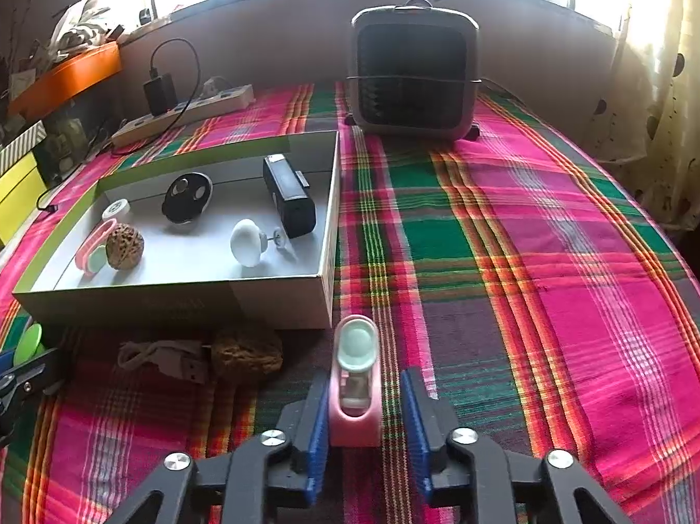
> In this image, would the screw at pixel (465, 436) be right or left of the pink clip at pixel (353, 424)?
right
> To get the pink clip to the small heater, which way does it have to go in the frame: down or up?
up
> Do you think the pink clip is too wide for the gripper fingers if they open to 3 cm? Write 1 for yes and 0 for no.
0
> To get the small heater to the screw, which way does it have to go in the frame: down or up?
down
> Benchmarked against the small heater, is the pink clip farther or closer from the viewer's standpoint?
closer
